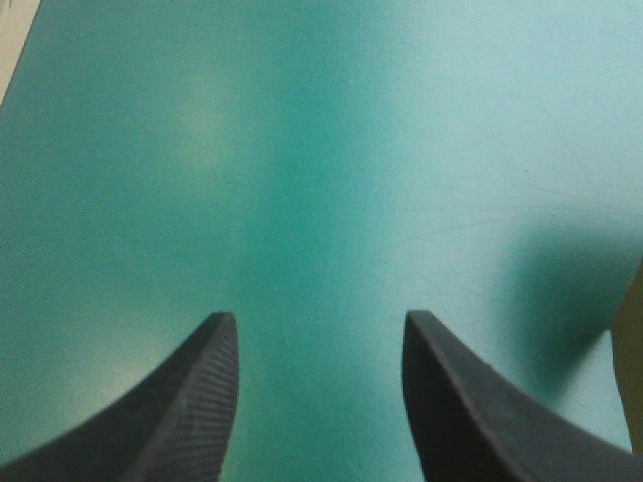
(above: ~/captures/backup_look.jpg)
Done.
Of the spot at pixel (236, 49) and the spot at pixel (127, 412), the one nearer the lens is the spot at pixel (127, 412).
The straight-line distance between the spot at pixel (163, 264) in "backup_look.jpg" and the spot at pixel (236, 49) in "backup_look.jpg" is 167 mm.
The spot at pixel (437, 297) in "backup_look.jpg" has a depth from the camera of 307 mm.
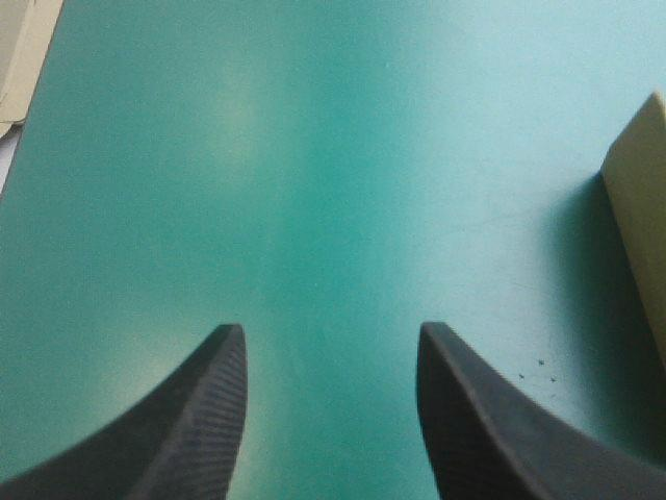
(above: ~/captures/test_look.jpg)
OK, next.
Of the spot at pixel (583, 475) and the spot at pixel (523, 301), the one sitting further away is the spot at pixel (523, 301).
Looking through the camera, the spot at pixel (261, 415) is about 290 mm away.
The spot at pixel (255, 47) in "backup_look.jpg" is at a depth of 369 mm.
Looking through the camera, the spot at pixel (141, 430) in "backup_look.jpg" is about 71 mm away.
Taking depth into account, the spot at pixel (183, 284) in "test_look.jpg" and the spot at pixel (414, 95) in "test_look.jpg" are 192 mm apart.
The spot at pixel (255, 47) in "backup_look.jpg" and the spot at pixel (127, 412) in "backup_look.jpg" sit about 332 mm from each other.
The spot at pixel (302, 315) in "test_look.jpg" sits 305 mm from the camera.
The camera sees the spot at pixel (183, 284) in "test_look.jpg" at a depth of 319 mm.
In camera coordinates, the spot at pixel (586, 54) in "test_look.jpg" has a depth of 329 mm.
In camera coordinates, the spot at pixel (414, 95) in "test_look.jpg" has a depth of 340 mm.
